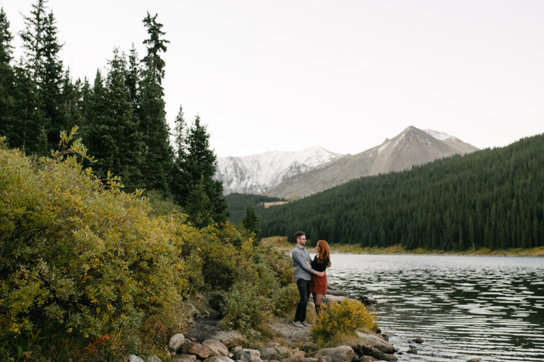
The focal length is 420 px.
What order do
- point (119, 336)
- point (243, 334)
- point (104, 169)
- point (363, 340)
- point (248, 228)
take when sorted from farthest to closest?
point (248, 228) > point (104, 169) > point (363, 340) > point (243, 334) > point (119, 336)

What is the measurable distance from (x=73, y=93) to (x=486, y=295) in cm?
5223

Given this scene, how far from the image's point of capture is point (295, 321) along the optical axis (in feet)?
57.1

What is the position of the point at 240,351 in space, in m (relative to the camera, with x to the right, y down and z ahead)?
(-0.92, 4.95, 12.04)

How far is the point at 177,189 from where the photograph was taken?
4636 cm

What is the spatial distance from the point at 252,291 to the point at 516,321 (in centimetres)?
1571

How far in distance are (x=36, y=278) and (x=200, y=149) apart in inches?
1602

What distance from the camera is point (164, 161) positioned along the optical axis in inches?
1943

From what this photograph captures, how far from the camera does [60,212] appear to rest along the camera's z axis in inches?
290

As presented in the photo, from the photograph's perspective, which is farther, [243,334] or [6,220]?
[243,334]

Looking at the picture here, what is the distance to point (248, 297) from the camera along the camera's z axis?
1475 cm

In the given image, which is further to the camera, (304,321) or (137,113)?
(137,113)

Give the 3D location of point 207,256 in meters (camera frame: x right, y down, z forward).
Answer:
(-2.99, 3.48, 19.26)

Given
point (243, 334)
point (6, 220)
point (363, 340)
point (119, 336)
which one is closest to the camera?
point (6, 220)

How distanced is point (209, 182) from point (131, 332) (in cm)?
3521

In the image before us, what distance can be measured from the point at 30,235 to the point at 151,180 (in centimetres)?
3969

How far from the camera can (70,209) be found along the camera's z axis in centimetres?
761

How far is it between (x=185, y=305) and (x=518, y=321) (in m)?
18.0

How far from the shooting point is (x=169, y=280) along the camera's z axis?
31.2 ft

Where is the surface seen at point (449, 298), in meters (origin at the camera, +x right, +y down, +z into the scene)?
(13.41, 8.88, 31.69)

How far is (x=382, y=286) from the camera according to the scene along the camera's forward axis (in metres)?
40.4

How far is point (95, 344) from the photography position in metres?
7.76

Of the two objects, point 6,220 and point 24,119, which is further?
point 24,119
